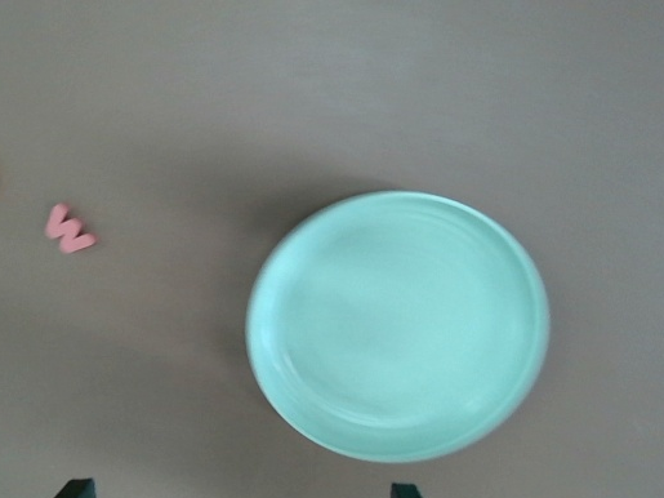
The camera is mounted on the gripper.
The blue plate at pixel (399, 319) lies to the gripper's right.
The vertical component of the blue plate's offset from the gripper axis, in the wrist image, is 3.2 centimeters up.
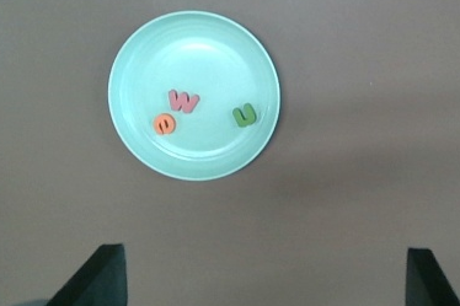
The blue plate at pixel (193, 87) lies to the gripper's left.
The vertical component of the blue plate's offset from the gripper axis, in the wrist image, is 0.9 centimeters up.
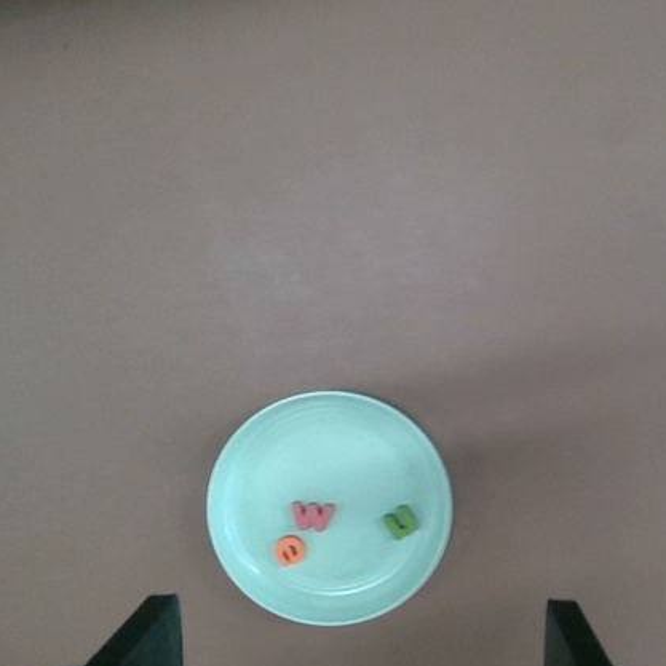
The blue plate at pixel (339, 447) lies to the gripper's left.
